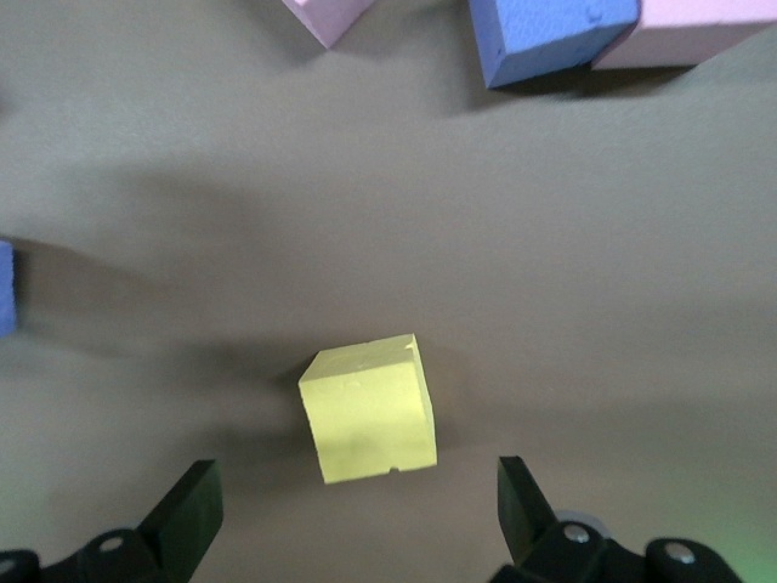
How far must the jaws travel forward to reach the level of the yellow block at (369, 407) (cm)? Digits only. 7.4
